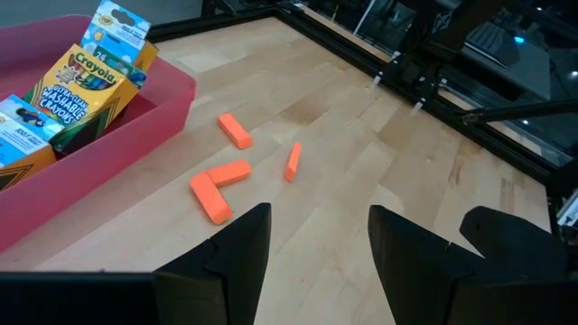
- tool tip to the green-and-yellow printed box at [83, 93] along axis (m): 0.214
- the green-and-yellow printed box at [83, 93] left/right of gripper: left
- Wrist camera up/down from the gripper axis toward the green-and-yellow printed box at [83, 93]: up
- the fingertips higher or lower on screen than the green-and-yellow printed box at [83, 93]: lower
